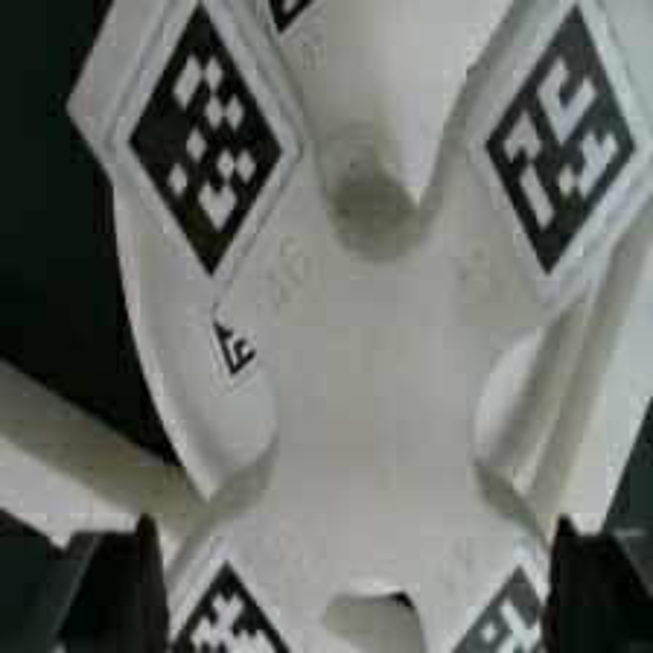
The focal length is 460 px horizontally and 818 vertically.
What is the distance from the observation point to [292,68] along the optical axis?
189mm

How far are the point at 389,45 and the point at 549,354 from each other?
104mm

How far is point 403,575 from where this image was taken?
0.104 m

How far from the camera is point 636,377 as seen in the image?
186 millimetres

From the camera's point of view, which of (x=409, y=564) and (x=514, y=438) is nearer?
(x=409, y=564)

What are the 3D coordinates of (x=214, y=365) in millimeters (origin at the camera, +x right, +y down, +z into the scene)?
(-54, 12, 213)

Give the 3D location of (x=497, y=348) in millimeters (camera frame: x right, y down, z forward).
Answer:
(34, 3, 93)

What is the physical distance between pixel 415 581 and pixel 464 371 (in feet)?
0.099

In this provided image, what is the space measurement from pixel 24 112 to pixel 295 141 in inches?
6.80

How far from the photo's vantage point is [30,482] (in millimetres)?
195

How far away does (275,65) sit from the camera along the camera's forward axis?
83 millimetres

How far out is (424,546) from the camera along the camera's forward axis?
4.04 inches

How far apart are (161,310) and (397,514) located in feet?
0.460

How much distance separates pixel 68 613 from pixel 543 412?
0.634ft

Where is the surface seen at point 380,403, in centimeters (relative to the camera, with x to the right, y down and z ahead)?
(1.0, 1.0, 9.7)

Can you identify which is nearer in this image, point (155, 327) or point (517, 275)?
point (517, 275)

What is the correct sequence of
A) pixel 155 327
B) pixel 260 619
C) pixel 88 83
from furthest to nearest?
1. pixel 155 327
2. pixel 260 619
3. pixel 88 83

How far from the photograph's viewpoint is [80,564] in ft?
0.239

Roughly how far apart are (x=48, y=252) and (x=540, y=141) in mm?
209

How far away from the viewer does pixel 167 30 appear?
0.265 ft

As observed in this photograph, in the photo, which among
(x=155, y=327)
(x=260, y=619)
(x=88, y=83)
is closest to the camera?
(x=88, y=83)

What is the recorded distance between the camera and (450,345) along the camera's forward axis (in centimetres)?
9.4

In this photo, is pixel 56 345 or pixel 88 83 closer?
pixel 88 83
